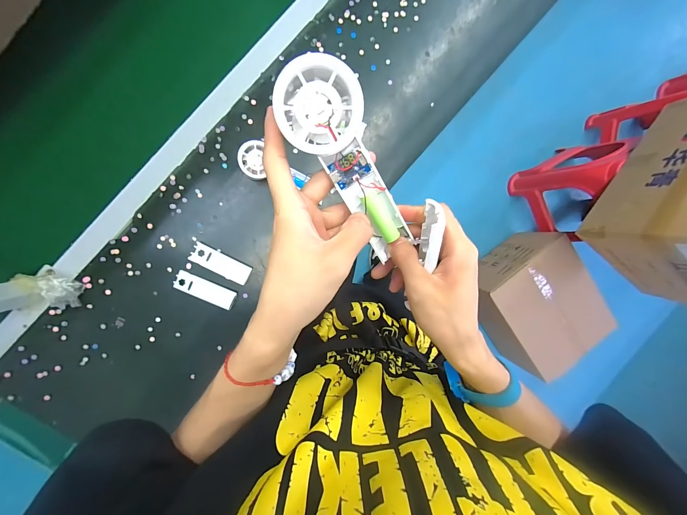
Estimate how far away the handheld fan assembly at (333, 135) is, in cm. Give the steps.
Edges: (336, 57), (399, 236)
True span ≈ 14.5 cm
Span in the image = √((399 - 336)² + (236 - 57)²) = 190 px
Focal length ≈ 290 px
Distance from the camera = focal length × true span / span in the image = 290 × 14.5 / 190 = 22.1 cm
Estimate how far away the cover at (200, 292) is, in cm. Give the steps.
Edges: (175, 278), (233, 302)
True span ≈ 11.3 cm
Span in the image = √((233 - 175)² + (302 - 278)²) = 63 px
Distance from the camera = focal length × true span / span in the image = 290 × 11.3 / 63 = 52.0 cm
